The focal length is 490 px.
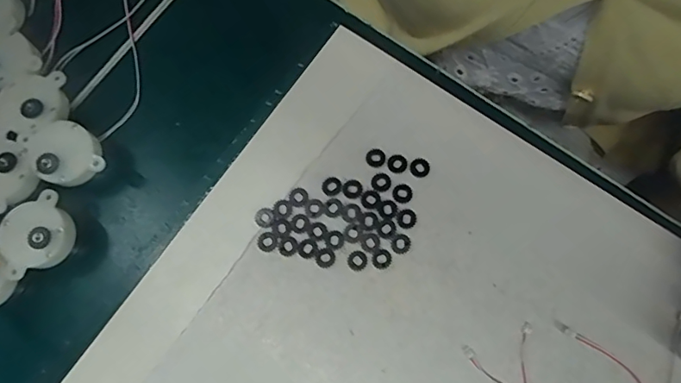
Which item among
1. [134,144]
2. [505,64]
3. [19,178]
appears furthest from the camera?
[505,64]

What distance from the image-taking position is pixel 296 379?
0.813 feet

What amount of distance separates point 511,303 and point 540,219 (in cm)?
4.8

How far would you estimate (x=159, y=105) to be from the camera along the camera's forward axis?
0.28m

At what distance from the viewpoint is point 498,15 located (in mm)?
272

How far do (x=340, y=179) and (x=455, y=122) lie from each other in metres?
0.07

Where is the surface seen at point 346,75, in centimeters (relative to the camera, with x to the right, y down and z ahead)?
(0.3, -6.6, 28.2)

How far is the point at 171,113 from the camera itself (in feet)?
0.92

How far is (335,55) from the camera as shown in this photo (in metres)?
0.29

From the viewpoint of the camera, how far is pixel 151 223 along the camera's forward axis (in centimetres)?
26.8

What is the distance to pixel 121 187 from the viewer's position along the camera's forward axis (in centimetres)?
27.3

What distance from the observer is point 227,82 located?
28.7cm

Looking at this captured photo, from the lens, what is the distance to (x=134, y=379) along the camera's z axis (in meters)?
0.25

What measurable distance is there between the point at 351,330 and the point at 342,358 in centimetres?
1.4

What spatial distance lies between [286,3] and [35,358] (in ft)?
0.78

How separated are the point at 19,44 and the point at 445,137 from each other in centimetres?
23.5

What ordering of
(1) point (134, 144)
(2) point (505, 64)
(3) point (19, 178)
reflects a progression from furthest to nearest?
(2) point (505, 64) > (1) point (134, 144) > (3) point (19, 178)

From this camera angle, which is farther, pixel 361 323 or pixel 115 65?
pixel 115 65

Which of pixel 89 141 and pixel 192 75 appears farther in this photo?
pixel 192 75

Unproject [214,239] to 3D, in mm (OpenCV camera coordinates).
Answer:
(-68, 26, 264)

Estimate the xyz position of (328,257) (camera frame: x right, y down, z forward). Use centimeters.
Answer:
(-0.6, 3.5, 26.0)

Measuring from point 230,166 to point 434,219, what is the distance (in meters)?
0.12

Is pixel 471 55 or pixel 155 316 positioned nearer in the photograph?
pixel 155 316
